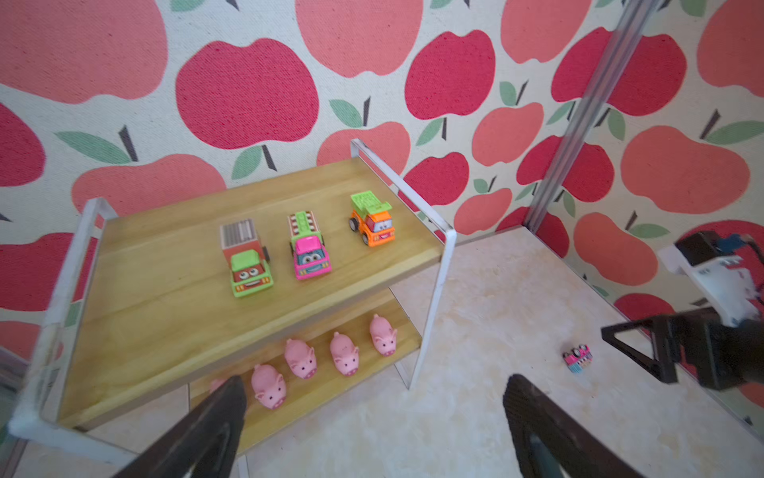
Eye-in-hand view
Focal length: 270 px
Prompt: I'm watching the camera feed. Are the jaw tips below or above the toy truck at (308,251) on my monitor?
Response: below

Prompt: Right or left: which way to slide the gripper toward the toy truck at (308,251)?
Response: left

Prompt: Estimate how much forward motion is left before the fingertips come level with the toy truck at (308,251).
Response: about 12.7 centimeters

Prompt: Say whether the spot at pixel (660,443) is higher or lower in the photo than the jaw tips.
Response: lower

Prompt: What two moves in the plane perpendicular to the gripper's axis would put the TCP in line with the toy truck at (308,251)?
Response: 5.2 centimeters left / 2.2 centimeters down

